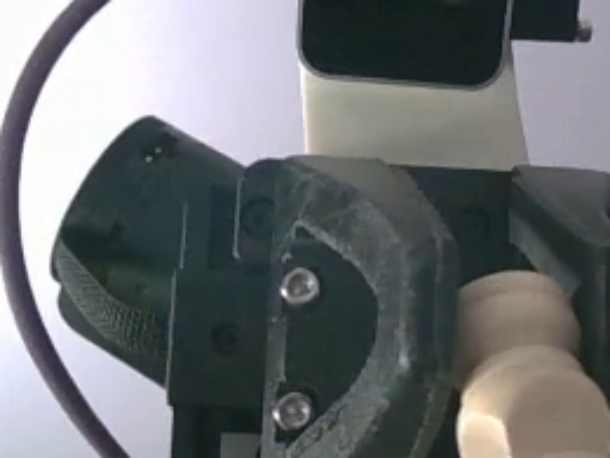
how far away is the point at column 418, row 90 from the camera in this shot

0.189m

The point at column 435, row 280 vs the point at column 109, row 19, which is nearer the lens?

the point at column 435, row 280

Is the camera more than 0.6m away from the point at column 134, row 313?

no

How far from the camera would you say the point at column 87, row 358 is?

0.739m

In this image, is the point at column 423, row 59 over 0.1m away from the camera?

yes

